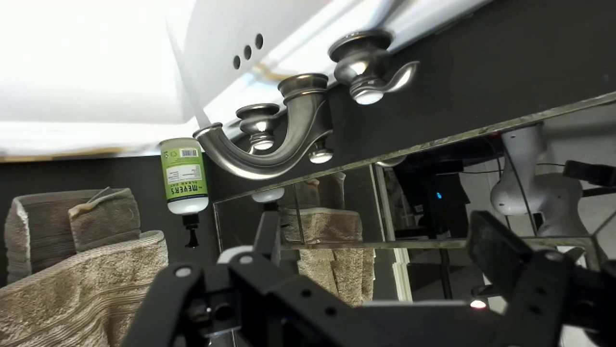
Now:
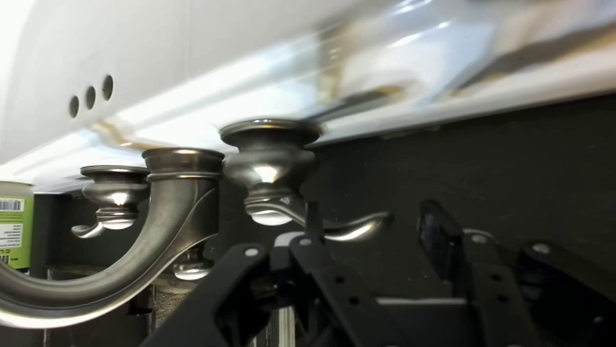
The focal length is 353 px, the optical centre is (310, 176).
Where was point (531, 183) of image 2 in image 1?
[538, 31]
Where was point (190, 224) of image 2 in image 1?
[316, 122]
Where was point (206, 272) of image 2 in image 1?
[329, 155]
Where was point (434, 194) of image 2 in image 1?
[475, 60]
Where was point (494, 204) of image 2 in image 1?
[516, 53]
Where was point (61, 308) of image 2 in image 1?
[257, 171]
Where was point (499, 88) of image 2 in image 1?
out of view
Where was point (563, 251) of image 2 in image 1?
on the gripper
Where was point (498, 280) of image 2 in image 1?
on the gripper
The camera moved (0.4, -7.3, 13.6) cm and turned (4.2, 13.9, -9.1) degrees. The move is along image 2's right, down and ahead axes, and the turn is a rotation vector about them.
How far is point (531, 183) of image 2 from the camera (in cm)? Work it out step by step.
Same point in image 1: (538, 31)
Lens distortion: small
Without the rotation = (538, 31) rotated by (-4.2, -13.9, 9.1) degrees = (443, 101)
Disparity in x = 443 - 531 = -88 px
Pixels from centre = 443 - 310 = 133 px
Depth = (focal length * move right - pixels from centre * move ahead) / disparity = (353 * 0.4 - 133 * 13.6) / (-88) = (141.2 - 1808.8) / (-88) = -1667.6 / (-88) = 18.9 cm
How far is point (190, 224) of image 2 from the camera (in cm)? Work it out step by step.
Same point in image 1: (316, 122)
Lens distortion: small
Without the rotation = (316, 122) rotated by (-4.2, -13.9, 9.1) degrees = (236, 142)
Disparity in y = 142 - 224 = -82 px
Pixels from centre = 142 - 176 = -34 px
Depth = (focal length * move down - pixels from centre * move ahead) / disparity = (353 * (-7.3) - (-34) * 13.6) / (-82) = (-2576.9 - (-462.4)) / (-82) = -2114.5 / (-82) = 25.8 cm
